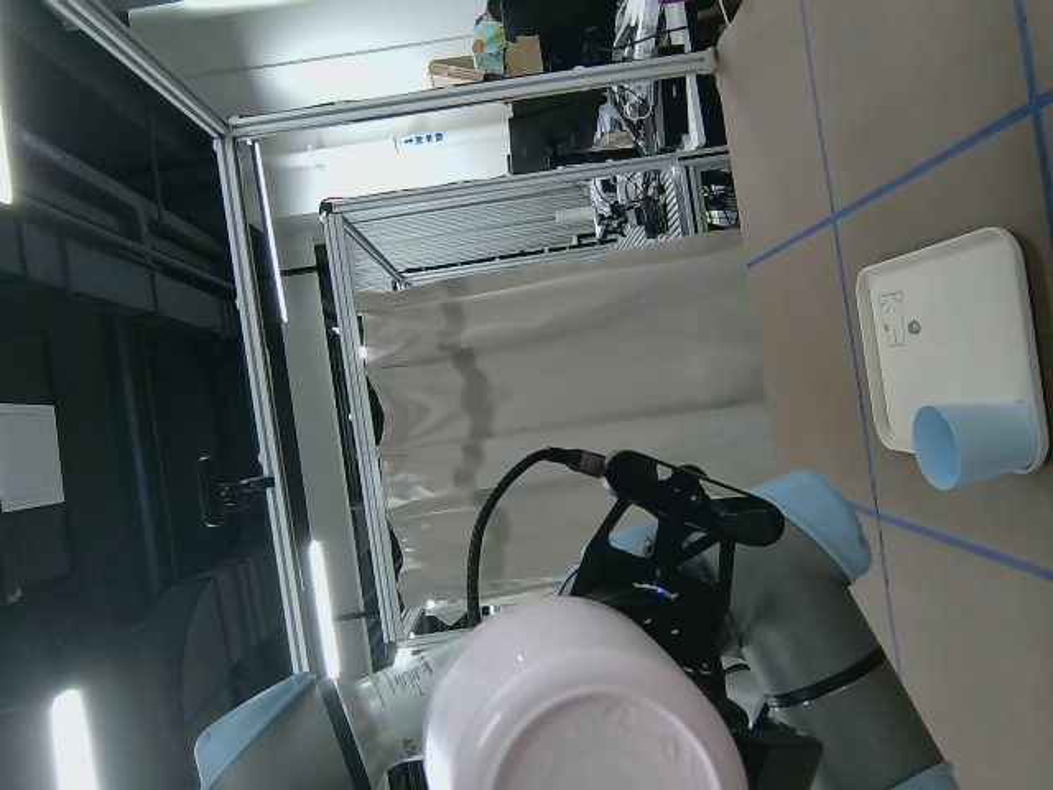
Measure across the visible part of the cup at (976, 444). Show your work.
Actual size ≈ 6.7 cm
Edges: (974, 404), (978, 481)
Size in pixels = √((978 - 974)² + (481 - 404)²) = 77 px
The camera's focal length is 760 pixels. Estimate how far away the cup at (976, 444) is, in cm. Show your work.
Depth = focal length · actual size / size in pixels = 760 · 6.7 / 77 = 66.1 cm
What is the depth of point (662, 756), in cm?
29.6
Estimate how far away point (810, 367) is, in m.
1.17
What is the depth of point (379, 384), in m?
2.01
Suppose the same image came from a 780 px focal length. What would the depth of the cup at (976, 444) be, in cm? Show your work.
Depth = focal length · actual size / size in pixels = 780 · 6.7 / 77 = 67.9 cm
